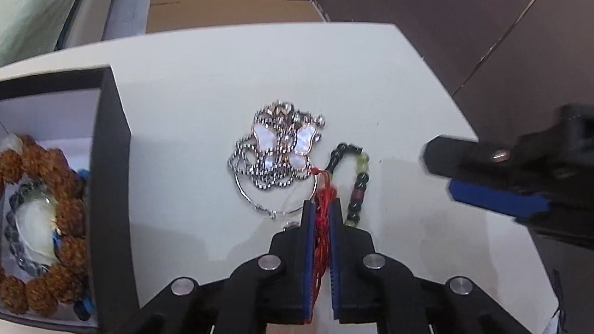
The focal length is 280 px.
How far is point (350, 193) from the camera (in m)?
0.179
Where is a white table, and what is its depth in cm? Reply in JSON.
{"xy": [211, 90], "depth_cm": 18.8}
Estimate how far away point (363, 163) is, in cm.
19.4
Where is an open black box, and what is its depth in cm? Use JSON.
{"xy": [110, 187], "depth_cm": 9.9}
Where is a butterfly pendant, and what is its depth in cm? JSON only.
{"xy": [281, 147], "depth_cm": 17.7}
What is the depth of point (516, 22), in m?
0.460
